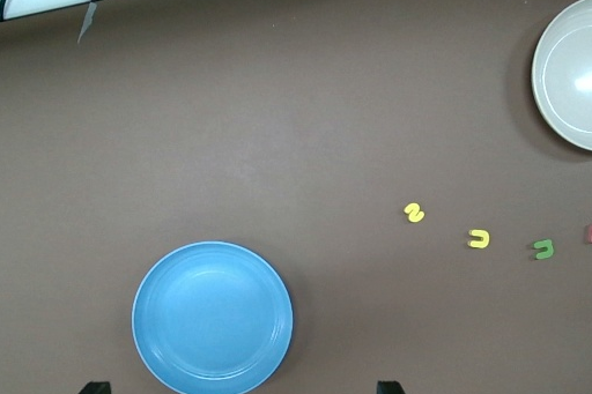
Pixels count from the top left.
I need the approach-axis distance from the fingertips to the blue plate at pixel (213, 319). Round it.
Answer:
16 in
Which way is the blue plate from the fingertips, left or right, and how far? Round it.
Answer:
Left 3 in
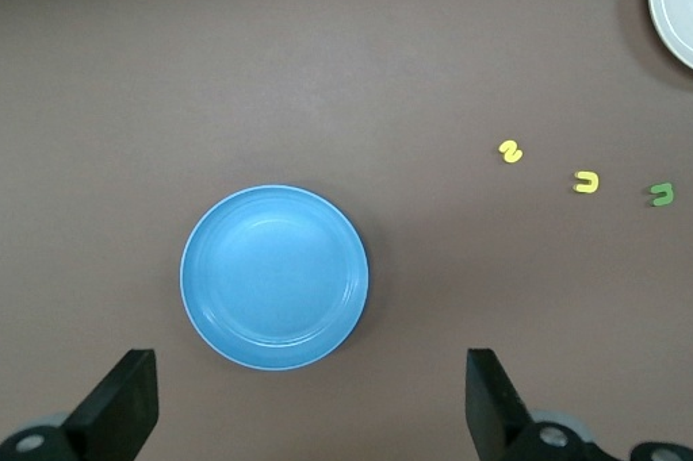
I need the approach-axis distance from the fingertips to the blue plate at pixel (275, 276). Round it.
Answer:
16 in
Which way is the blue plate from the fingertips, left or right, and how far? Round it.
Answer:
Left 3 in
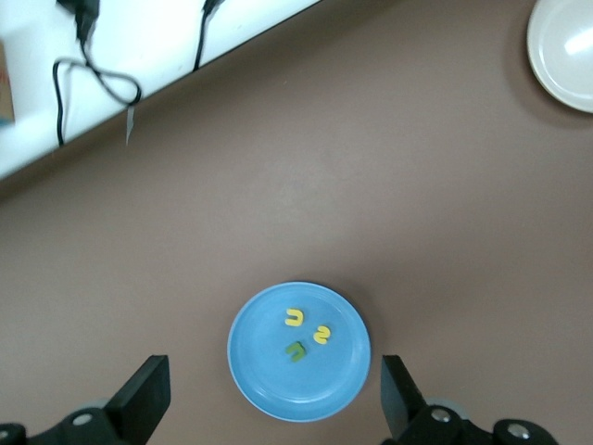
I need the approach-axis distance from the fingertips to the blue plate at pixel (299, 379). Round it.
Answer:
13 in
